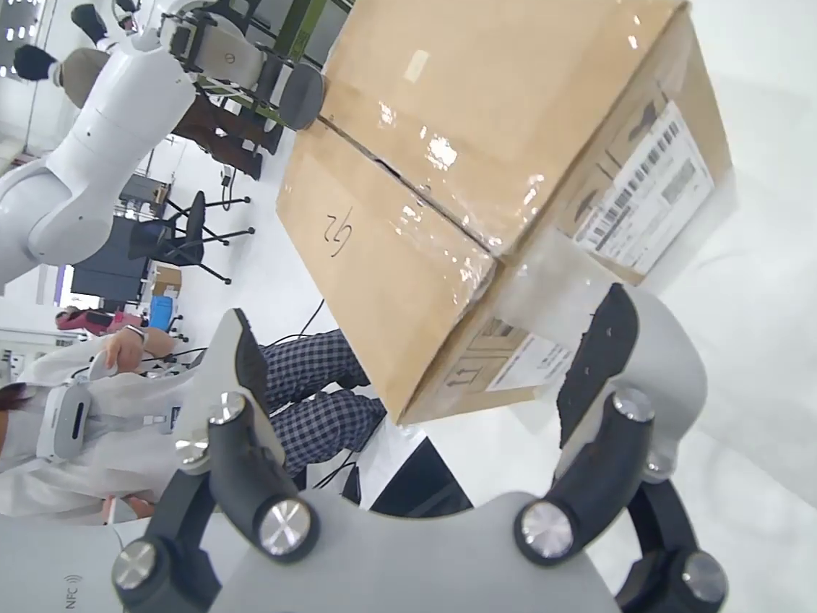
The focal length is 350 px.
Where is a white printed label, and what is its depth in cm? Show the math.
Location: (659, 189)
Endpoints: (609, 259), (694, 140)
Apparent size = sqrt((694 - 609)^2 + (259 - 140)^2) = 146 px
Physical size ≈ 7.8 cm
Distance = focal length * physical size / apparent size = 350 * 7.8 / 146 = 18.7 cm
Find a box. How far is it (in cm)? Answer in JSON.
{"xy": [482, 125], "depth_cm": 18.0}
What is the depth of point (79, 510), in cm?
68.6
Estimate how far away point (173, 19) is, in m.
0.251
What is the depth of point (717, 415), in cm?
21.2
